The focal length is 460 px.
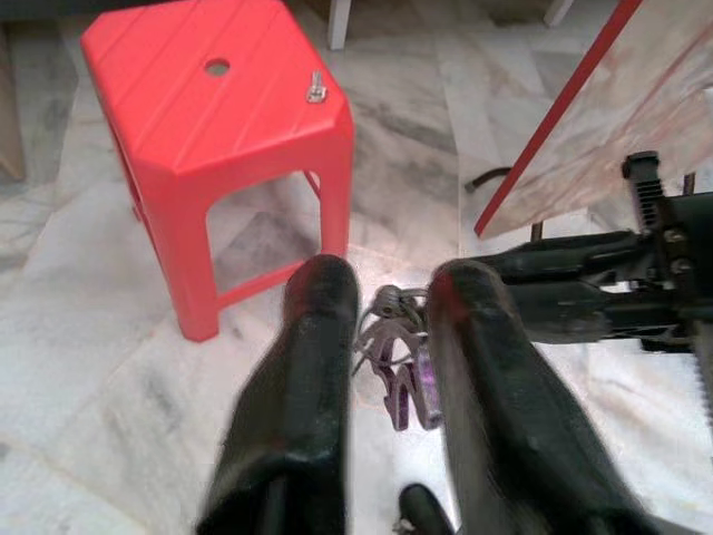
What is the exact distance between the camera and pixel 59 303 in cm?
82.5

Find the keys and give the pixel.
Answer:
(394,347)

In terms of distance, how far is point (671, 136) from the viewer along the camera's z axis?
683 millimetres

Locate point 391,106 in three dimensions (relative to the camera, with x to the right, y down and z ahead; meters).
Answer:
(0.078, -0.411, 1.166)

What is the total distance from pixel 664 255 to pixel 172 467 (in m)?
0.80

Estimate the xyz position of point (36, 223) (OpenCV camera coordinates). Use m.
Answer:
(-0.641, -0.083, 0.882)

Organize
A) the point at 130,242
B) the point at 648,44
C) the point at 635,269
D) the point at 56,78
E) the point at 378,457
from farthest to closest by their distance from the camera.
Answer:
1. the point at 56,78
2. the point at 130,242
3. the point at 378,457
4. the point at 648,44
5. the point at 635,269

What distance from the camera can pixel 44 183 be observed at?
3.019 feet

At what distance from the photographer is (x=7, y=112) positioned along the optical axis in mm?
908

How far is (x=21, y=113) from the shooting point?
0.98 metres

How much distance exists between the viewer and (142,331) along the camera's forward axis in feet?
2.71

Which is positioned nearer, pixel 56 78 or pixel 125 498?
pixel 125 498

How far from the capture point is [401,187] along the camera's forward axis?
1.06 meters

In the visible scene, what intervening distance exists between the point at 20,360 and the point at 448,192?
919 mm

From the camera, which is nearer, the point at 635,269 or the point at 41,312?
the point at 635,269

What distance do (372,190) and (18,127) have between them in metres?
0.77

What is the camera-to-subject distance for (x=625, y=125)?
58.3cm

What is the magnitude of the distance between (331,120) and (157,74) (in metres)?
0.21
